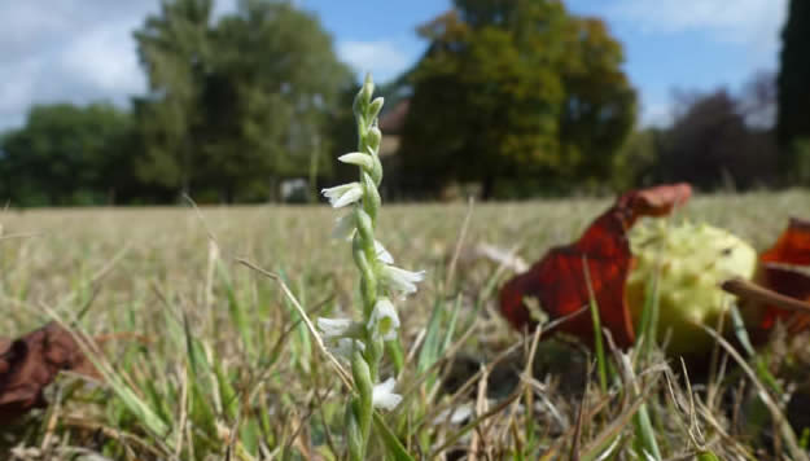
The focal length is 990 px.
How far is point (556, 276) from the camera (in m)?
0.370
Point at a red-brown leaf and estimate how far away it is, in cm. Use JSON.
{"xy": [601, 269], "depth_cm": 35.4}
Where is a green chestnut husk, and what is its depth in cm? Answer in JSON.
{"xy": [686, 279], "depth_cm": 36.9}
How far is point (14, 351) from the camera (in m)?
0.320
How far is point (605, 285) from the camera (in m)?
0.355
